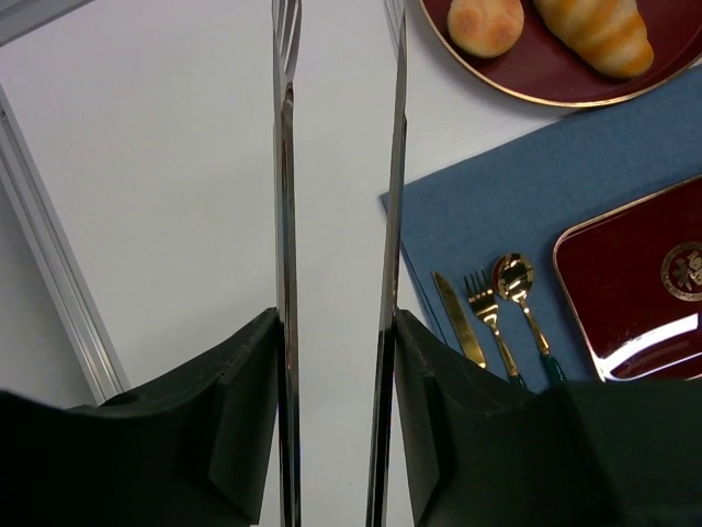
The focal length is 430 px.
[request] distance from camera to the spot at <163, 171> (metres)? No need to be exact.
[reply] I'd estimate 0.43 m.
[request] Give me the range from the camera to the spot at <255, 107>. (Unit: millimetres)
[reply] I'd say 420 mm.
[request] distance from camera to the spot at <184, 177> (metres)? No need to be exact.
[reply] Somewhere near 0.43 m.
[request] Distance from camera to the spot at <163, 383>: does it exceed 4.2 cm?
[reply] Yes
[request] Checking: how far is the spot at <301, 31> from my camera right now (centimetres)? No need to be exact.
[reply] About 41 cm from the camera.
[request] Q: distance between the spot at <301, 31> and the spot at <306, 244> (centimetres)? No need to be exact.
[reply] 21 cm
